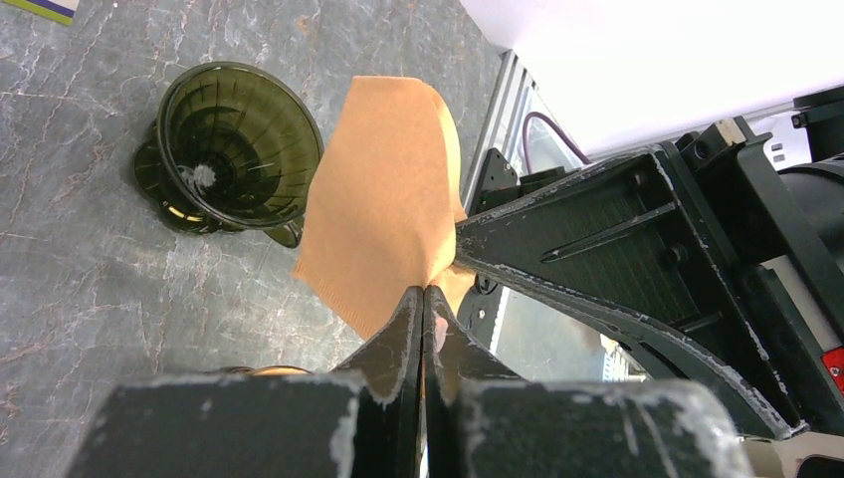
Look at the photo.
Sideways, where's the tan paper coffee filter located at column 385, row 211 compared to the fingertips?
Left by 1.3 centimeters
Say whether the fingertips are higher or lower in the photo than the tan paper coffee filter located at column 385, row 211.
Lower
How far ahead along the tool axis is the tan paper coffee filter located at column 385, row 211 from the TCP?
2.3 centimeters
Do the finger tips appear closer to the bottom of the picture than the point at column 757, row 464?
No
